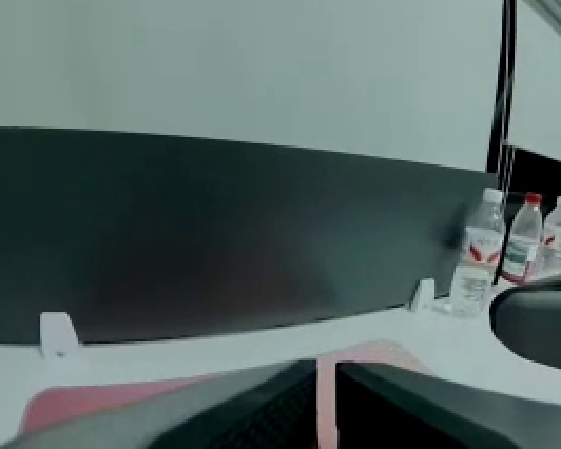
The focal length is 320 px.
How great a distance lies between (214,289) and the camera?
38.9 cm

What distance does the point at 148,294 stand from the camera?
1.192ft

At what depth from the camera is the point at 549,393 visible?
293mm

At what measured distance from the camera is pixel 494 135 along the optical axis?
0.836 m

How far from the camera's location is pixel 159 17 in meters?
0.443

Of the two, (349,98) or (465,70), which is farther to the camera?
(465,70)

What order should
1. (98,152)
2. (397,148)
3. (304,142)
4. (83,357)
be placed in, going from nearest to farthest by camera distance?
(98,152)
(83,357)
(304,142)
(397,148)

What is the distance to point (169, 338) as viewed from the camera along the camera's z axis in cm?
40.5

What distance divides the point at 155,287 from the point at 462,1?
926 millimetres

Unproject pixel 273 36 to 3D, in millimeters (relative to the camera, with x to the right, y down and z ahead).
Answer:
(-21, -328, 511)

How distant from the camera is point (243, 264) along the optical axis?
39.2 centimetres

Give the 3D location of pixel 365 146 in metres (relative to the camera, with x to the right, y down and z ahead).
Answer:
(0.176, -0.164, 0.634)

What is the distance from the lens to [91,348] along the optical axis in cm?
36.6

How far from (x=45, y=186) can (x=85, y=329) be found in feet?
0.552

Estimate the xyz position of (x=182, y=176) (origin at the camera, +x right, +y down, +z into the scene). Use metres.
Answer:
(-0.105, -0.051, 0.338)

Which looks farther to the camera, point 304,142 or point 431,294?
point 304,142

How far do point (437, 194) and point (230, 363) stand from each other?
39.0 cm

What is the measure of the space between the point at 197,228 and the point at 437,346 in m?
0.370

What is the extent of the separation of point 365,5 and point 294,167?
0.442 m

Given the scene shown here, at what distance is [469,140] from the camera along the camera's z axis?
2.449 feet

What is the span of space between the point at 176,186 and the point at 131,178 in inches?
1.83

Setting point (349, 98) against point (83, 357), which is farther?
point (349, 98)

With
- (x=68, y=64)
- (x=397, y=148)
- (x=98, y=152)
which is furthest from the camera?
(x=397, y=148)
